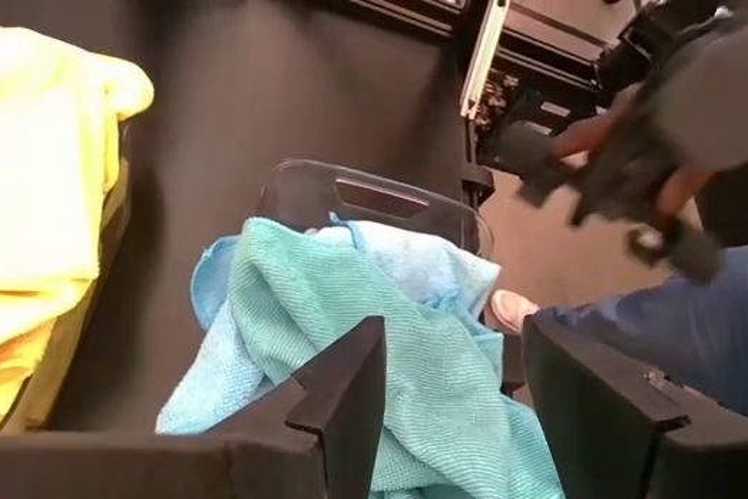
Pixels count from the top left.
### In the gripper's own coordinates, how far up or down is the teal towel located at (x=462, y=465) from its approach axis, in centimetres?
10.5 cm down

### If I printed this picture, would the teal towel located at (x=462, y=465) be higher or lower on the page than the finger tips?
Lower

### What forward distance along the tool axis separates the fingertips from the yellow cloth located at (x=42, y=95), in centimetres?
15.9 cm

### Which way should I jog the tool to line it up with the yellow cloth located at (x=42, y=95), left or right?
Left

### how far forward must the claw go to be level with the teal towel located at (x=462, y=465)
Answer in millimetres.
73 mm

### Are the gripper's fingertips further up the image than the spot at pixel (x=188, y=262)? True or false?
False

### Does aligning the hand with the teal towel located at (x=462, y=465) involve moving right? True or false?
True

